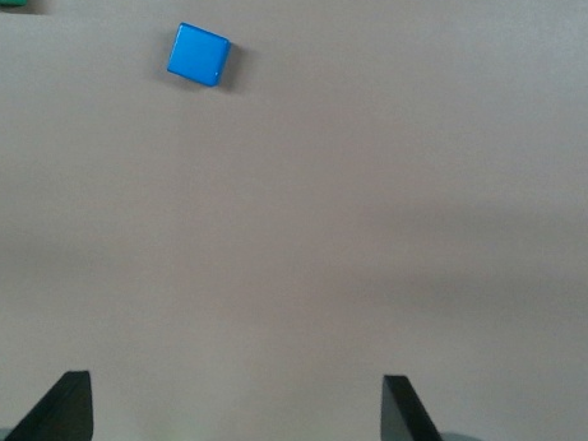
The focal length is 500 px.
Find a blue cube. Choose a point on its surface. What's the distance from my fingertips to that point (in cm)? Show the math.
Where the fingertips would meet: at (242, 386), depth ~ 16.4 cm
Blue cube: at (199, 52), depth ~ 48.9 cm
Forward = object depth - fingertip depth = 48.9 - 16.4 = 32.5 cm
Right of the fingertips ~ -6.4 cm
Down from the fingertips ~ -21.3 cm
Straight-line distance = sqrt(forward**2 + right**2 + down**2) = sqrt(32.5**2 + (-6.4)**2 + (-21.3)**2) = 39.4 cm
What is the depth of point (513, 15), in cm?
52.2
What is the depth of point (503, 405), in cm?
64.6
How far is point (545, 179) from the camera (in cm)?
56.7
